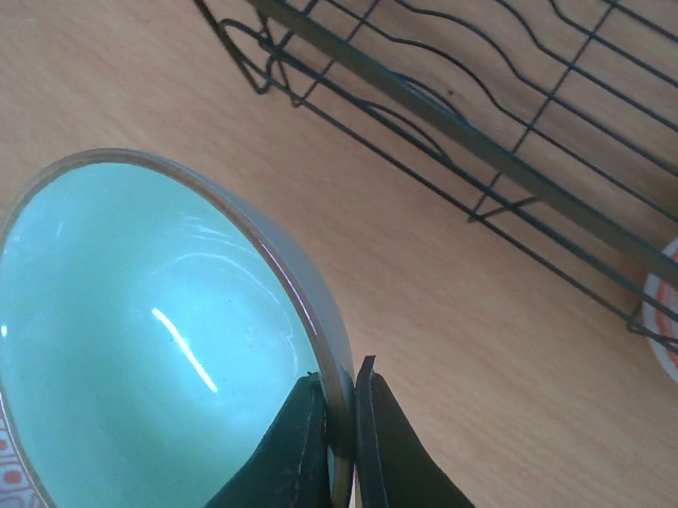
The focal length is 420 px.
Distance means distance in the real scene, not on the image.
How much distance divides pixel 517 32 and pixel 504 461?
0.300 m

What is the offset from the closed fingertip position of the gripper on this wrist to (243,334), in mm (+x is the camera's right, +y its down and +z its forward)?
(-31, -6, 41)

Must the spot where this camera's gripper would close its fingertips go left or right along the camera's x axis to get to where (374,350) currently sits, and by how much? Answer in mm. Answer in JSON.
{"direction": "right", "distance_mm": 26}

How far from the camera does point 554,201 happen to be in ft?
0.454

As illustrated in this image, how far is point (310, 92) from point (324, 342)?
26.1cm

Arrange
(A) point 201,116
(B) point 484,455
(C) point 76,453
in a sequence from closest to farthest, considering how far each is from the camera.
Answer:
(C) point 76,453 → (B) point 484,455 → (A) point 201,116

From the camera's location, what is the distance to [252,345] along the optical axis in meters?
0.136

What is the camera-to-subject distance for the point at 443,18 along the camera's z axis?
11.82 inches

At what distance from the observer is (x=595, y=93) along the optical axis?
0.291 meters

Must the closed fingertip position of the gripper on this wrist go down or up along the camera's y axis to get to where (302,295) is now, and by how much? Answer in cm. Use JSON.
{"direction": "up", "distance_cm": 2.5}

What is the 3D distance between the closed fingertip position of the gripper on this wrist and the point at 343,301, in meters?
0.192

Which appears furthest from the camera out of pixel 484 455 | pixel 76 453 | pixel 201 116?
pixel 201 116

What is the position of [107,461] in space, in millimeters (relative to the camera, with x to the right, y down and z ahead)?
(-72, 66, 129)

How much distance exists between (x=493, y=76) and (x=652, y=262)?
206mm

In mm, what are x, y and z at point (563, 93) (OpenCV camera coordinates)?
(161, -111, 292)

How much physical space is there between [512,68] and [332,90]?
12.9 centimetres

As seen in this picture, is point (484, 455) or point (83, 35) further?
point (83, 35)

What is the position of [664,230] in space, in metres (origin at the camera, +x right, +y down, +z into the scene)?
(0.225, -0.014, 0.281)

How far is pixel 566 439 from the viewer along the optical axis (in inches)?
10.80

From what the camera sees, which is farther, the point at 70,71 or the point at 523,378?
the point at 70,71

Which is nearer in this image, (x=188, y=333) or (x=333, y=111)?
(x=188, y=333)

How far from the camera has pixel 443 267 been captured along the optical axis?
0.287 metres

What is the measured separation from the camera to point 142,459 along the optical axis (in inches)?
5.20

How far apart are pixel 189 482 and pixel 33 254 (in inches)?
3.32

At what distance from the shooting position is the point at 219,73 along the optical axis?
0.305m

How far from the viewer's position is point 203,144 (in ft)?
0.989

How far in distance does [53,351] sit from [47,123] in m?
0.252
